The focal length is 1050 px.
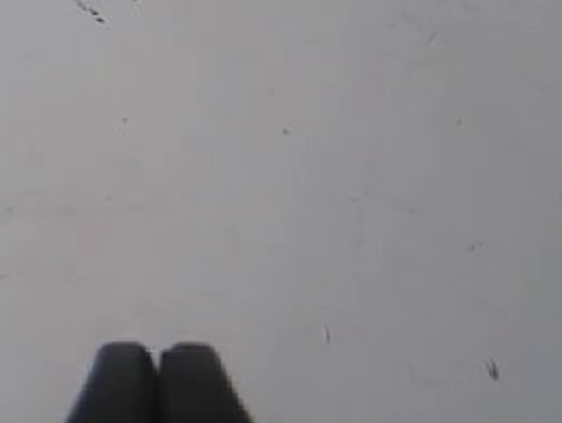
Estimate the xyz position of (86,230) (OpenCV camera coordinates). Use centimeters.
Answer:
(-4.8, 0.5, 26.0)

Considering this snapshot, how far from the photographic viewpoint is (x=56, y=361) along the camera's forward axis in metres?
0.24

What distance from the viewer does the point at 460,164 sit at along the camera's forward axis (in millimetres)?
307

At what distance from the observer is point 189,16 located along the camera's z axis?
0.32 meters

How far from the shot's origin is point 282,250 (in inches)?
10.72

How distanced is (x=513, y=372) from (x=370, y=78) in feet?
0.32

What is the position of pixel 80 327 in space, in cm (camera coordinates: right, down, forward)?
(-4.6, 2.7, 24.3)

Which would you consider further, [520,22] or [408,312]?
[520,22]

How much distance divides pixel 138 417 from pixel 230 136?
199 mm

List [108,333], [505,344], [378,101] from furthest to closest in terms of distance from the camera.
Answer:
[378,101] > [505,344] > [108,333]

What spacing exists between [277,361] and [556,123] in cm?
12.8

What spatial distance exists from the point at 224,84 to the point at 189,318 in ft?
0.26

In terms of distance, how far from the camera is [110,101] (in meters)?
0.29

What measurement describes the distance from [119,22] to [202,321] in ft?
0.34

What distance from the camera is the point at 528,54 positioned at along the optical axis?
0.34 metres

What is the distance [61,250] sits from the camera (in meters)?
0.25

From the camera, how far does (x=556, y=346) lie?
0.28 metres

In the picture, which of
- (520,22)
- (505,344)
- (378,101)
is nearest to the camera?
(505,344)

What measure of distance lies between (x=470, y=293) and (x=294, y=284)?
46 mm

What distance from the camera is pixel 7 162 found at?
0.27 metres

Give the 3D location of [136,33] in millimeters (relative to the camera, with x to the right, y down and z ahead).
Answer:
(-43, -53, 307)

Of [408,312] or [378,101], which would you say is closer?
[408,312]

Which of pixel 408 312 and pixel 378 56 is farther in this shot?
pixel 378 56
